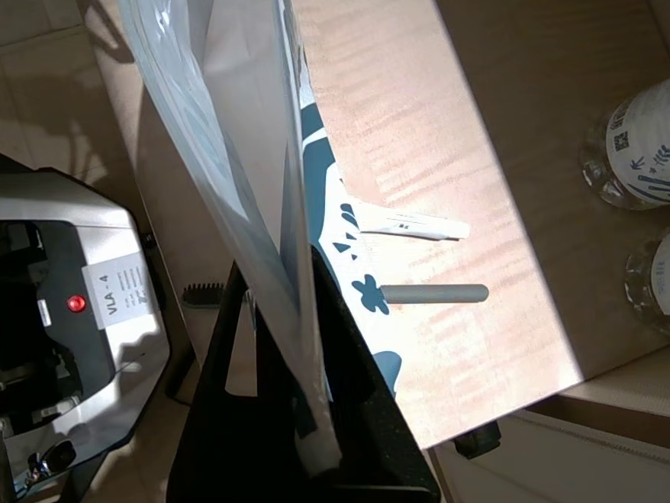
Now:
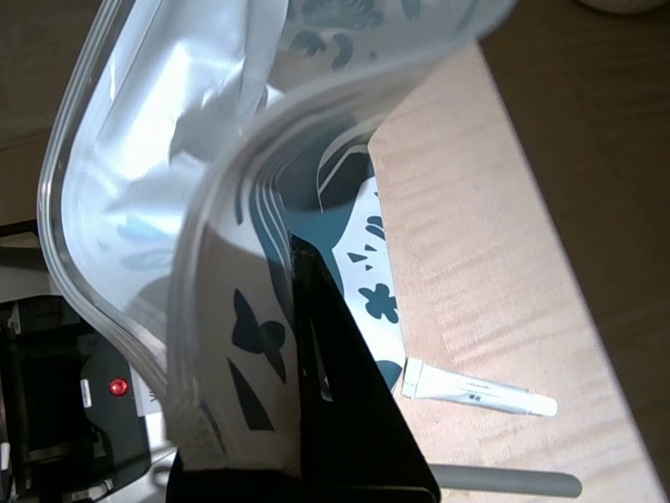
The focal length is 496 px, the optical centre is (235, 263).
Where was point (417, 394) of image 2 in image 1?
[358, 230]
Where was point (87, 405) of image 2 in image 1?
[47, 324]
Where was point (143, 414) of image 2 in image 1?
[104, 327]
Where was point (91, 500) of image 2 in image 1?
[61, 413]
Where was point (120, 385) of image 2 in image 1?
[78, 302]
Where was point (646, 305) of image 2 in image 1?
[540, 146]
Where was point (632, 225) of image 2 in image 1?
[530, 79]
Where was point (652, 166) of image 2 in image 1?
[546, 27]
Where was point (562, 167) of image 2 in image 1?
[473, 29]
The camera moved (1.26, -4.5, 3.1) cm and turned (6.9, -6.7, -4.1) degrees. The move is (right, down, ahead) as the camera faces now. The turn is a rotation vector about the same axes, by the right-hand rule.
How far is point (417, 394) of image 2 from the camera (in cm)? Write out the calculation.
Match in image 1: (358, 230)
Lens distortion: small
Without the rotation = (358, 230) rotated by (-6.9, 6.7, 4.1) degrees = (422, 301)
Parallax in y = 301 − 394 = -93 px
Pixels from centre = 301 − 263 = 38 px
Depth = (focal length × move down − pixels from centre × move ahead) / parallax = (496 × (-4.5) − 38 × 3.1) / (-93) = (-2232 − 117.8) / (-93) = -2349.8 / (-93) = 25.3 cm
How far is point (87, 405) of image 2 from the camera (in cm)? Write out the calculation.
Match in image 1: (47, 324)
Lens distortion: small
Without the rotation = (47, 324) rotated by (-6.9, 6.7, 4.1) degrees = (102, 371)
Parallax in y = 371 − 405 = -34 px
Pixels from centre = 371 − 263 = 108 px
Depth = (focal length × move down − pixels from centre × move ahead) / parallax = (496 × (-4.5) − 108 × 3.1) / (-34) = (-2232 − 334.8) / (-34) = -2566.8 / (-34) = 75.5 cm
